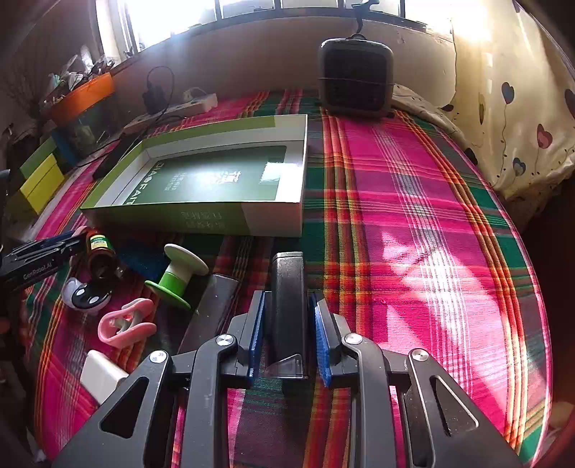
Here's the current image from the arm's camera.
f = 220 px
Q1. Can you tell how far pixel (291, 295) is from the camera (centimeters)? Round it.
A1. 11 cm

Q2. Estimate the extra distance from the camera to pixel (126, 180) compared with pixel (128, 263). Report lengths in centimeters. Round it.
A2. 9 cm

Q3. Find the distance between pixel (153, 87) and pixel (291, 295). Report lengths in centimeters. Round it.
A3. 55 cm

Q4. what is distance of pixel (378, 323) to the camera
Report lengths in centimeters. Round it.
A4. 11 cm

Q5. Estimate the real-world distance between pixel (252, 389) and pixel (126, 180). Report lengths in centimeters. Round it.
A5. 29 cm

Q6. Which sits closer to the camera, pixel (442, 282) or pixel (252, 389), in this frame?
A6. pixel (252, 389)

